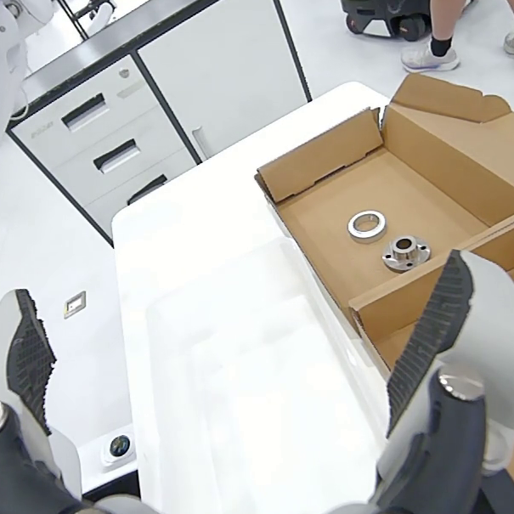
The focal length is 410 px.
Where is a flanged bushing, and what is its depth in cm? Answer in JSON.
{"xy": [403, 251], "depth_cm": 48.9}
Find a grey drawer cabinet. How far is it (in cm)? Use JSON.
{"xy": [164, 86], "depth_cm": 102.5}
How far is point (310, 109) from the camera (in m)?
0.830
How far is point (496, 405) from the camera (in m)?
0.077
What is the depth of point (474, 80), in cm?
177.7
